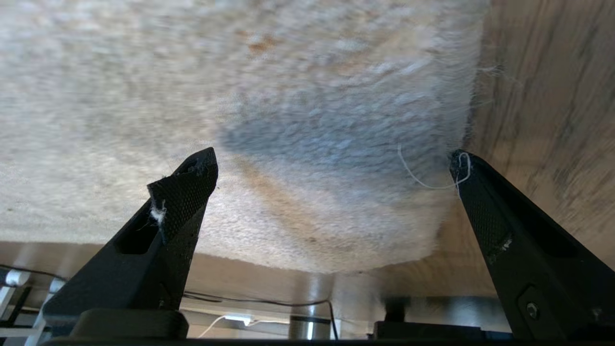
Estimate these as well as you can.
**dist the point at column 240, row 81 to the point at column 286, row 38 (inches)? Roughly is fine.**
1

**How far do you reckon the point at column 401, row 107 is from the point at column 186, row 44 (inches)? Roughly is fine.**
3

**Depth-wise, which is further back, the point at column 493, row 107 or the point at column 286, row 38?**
point at column 493, row 107

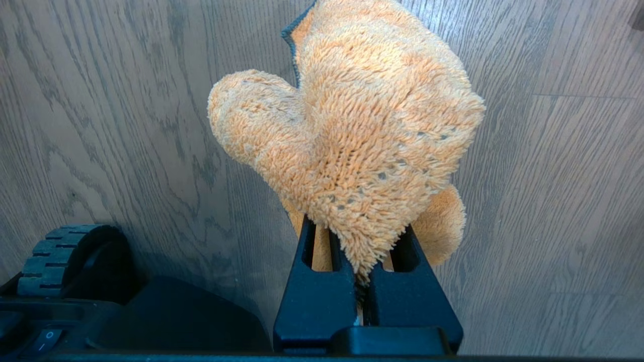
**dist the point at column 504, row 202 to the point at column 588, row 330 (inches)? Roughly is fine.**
12

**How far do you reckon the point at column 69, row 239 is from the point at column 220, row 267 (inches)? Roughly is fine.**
8

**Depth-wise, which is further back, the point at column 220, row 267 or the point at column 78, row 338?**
point at column 220, row 267

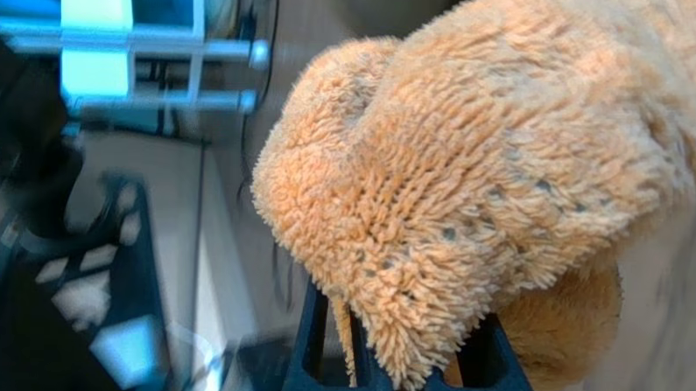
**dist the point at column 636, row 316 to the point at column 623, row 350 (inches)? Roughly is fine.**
1

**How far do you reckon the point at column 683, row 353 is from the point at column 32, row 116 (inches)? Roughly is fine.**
19

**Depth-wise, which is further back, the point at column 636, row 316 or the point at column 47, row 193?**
point at column 47, row 193

